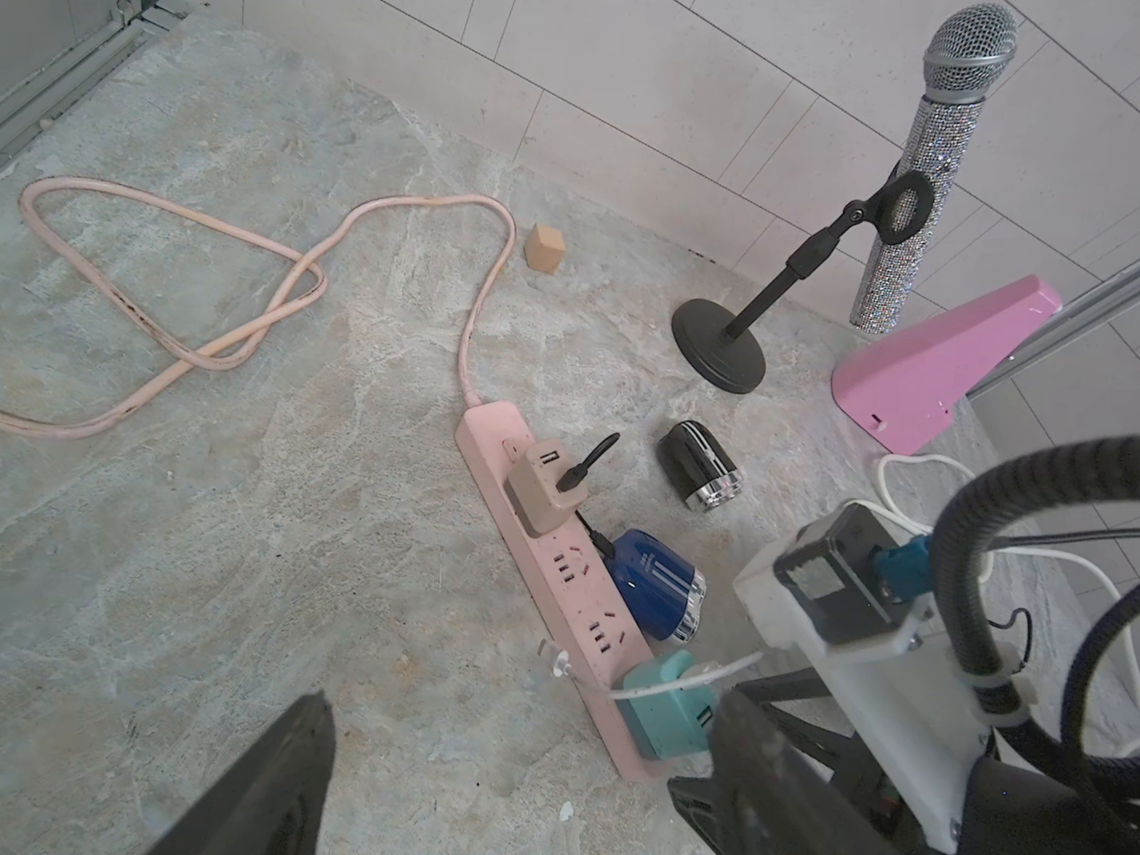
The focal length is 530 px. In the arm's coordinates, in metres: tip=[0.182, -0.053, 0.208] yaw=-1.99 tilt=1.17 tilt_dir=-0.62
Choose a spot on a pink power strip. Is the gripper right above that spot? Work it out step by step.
Pink power strip: at (568, 569)
Going straight down, the gripper lands at: (336, 792)
Offset right in the picture ~ 0.109 m
Offset up in the picture ~ 0.104 m
Picture right, in the arm's axes = (cos(yaw), sin(yaw)) = (cos(-1.99), sin(-1.99)) = (-0.407, -0.913)
Picture up, in the arm's axes = (-sin(yaw), cos(yaw)) = (0.913, -0.407)
Move = offset right * picture right + offset up * picture up = 0.109 * (-0.407, -0.913) + 0.104 * (0.913, -0.407) = (0.051, -0.142) m
New position = tip + move = (0.182, -0.053) + (0.051, -0.142) = (0.233, -0.195) m
Length of the move = sqrt(0.051**2 + (-0.142)**2) = 0.151 m
Lined up (within 0.02 m)? 0.151 >= 0.02, so no
